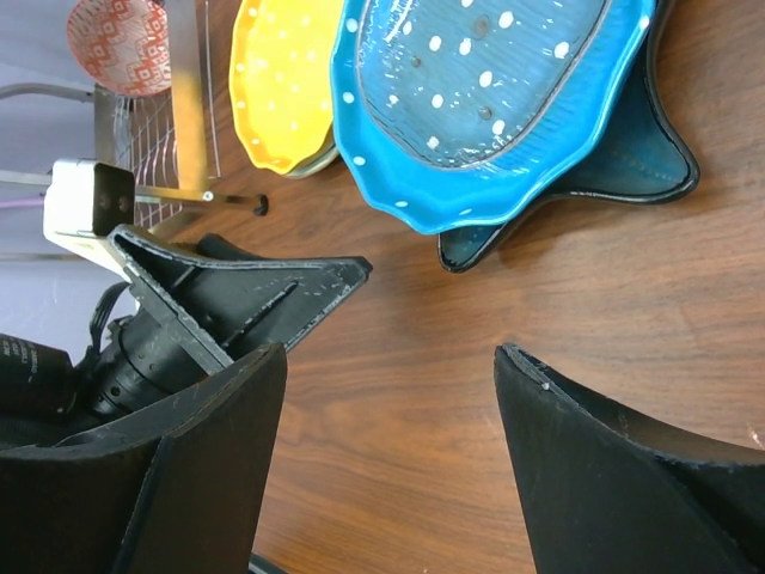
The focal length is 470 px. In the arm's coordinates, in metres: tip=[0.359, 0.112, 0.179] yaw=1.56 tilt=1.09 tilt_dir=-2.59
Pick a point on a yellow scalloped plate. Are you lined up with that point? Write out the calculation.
Yellow scalloped plate: at (282, 42)
Spot straight below the gripper: (597, 321)
Gap right in the picture: about -0.263 m
Gap up in the picture: about 0.235 m
Picture right, in the arm's axes = (cos(yaw), sin(yaw)) = (cos(1.56), sin(1.56)) = (0.011, 1.000)
Picture up, in the arm's axes = (-sin(yaw), cos(yaw)) = (-1.000, 0.011)
Move = gap right * picture right + gap up * picture up = -0.263 * (0.011, 1.000) + 0.235 * (-1.000, 0.011) = (-0.238, -0.260) m
New position = tip + move = (0.359, 0.112) + (-0.238, -0.260) = (0.121, -0.148) m
Length of the move = sqrt((-0.238)^2 + (-0.260)^2) = 0.352 m
Lined up (within 0.02 m)? 0.352 >= 0.02, so no
